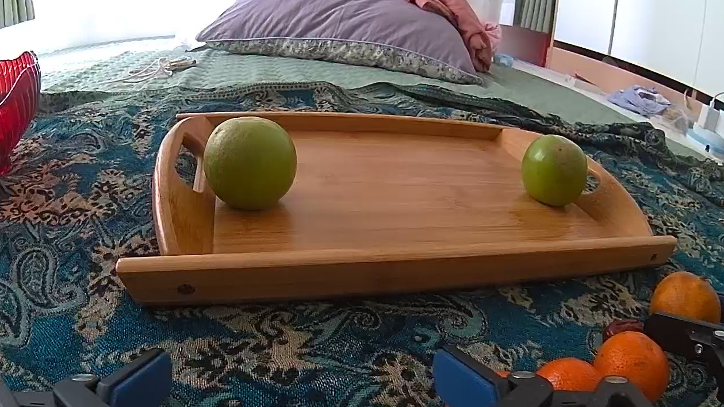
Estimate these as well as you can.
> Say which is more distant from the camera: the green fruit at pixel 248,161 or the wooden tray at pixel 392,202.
the wooden tray
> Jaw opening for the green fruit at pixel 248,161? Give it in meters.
about 0.06 meters
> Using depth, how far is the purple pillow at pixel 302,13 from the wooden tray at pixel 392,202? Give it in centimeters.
about 82 centimeters
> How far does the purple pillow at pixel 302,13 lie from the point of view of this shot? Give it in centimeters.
about 92 centimeters
